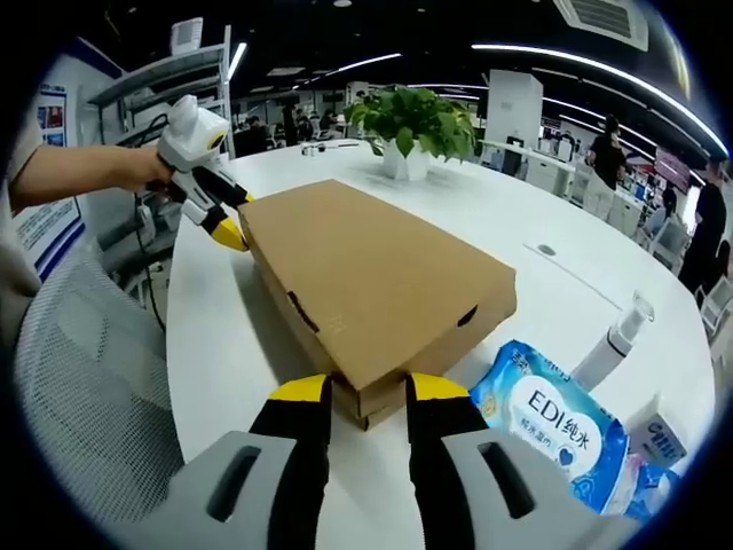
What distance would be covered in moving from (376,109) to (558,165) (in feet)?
8.915

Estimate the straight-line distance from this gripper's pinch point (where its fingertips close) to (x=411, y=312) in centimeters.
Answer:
3.5

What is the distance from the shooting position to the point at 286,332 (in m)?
0.233

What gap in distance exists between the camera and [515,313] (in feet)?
0.823

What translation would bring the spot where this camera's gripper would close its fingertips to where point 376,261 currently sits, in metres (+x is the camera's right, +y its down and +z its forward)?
(-0.005, -0.062, 0.045)

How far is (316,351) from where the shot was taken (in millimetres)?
131

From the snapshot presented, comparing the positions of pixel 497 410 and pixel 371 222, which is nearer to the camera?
pixel 497 410

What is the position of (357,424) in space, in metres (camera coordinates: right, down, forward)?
(-0.008, 0.119, 0.160)

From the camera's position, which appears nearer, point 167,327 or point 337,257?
point 337,257

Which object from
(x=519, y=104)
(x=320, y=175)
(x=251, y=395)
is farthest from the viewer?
(x=519, y=104)

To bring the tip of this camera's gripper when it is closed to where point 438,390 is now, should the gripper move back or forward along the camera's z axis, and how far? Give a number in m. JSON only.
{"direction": "back", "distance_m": 0.034}

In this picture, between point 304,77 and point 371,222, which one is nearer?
point 371,222

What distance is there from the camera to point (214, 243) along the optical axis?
1.274 feet

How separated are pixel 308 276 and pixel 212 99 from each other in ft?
12.396

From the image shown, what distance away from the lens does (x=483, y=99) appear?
409.5 cm

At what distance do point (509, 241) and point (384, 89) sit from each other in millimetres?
489

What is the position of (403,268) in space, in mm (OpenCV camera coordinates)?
(25, -1, 165)

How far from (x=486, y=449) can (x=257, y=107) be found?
7068mm

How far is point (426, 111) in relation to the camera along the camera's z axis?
20.04 inches

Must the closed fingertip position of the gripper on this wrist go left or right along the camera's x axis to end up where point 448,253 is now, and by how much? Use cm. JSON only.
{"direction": "right", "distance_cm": 5.1}

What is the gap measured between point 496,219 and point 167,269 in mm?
2272

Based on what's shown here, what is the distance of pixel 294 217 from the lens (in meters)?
0.238

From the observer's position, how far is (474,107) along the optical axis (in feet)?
14.518

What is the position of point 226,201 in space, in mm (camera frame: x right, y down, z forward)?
(-198, -98, 287)

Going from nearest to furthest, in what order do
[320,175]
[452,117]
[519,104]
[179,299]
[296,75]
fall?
[179,299] → [452,117] → [320,175] → [519,104] → [296,75]

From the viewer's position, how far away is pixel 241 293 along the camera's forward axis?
0.279 metres

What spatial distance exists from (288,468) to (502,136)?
5851 mm
